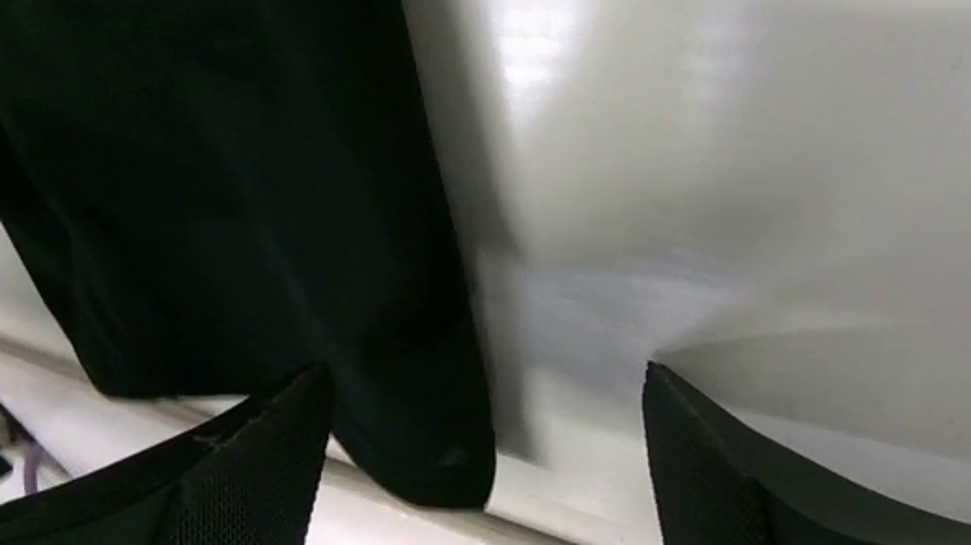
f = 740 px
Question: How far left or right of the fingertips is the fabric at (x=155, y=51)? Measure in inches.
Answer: Best guess: 2.5 in left.

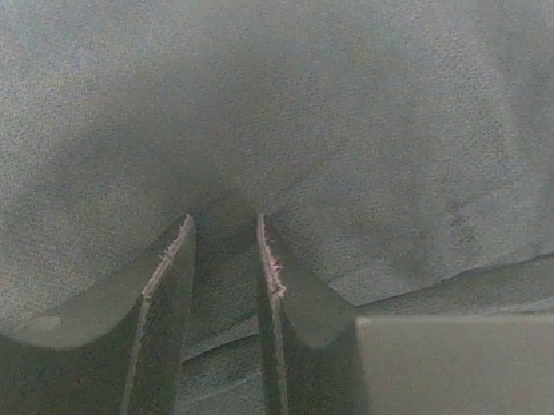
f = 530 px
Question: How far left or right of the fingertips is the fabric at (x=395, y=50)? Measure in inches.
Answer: Best guess: 2.0 in right.

